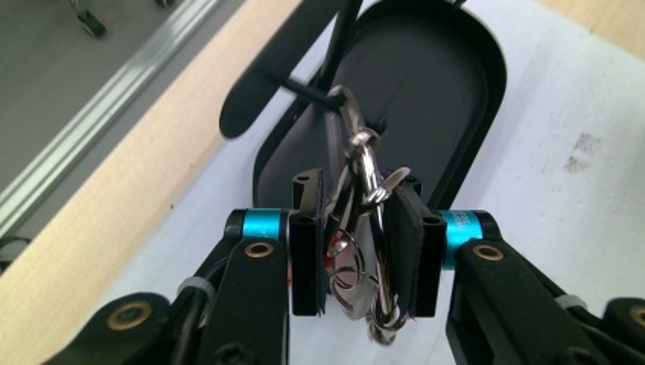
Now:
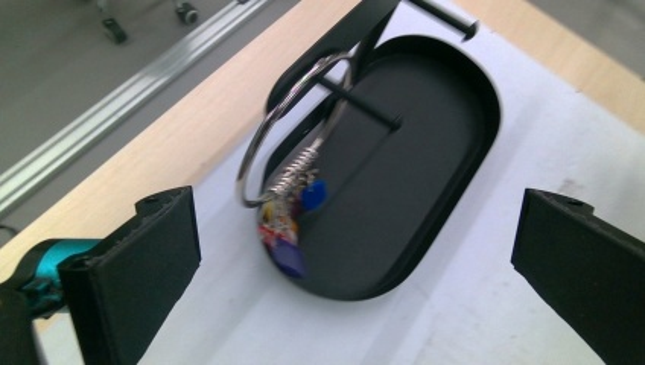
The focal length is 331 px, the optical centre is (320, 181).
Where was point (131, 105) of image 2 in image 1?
[122, 101]
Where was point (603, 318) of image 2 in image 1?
on the gripper
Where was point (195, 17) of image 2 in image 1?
[172, 0]
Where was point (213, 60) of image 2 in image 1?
[198, 42]
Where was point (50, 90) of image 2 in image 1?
[39, 95]
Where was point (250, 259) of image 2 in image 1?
hidden
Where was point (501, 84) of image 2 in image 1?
[503, 36]
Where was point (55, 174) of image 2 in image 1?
[59, 180]
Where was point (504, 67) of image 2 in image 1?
[506, 16]
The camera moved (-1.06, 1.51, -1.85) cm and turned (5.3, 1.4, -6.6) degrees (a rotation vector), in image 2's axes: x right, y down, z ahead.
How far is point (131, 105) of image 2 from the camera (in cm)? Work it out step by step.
Match in image 1: (122, 101)
Lens distortion: small
Corrected for the turn = (122, 101) rotated by (-5.3, -1.4, 6.6) degrees = (124, 109)
Shift in x = 124 - 131 = -7 px, too small to triangulate
Depth by eye ≈ 97.7 cm
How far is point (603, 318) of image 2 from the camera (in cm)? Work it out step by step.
Match in image 1: it moves with the camera, so can't triangulate
Depth by eye ≈ 6.8 cm
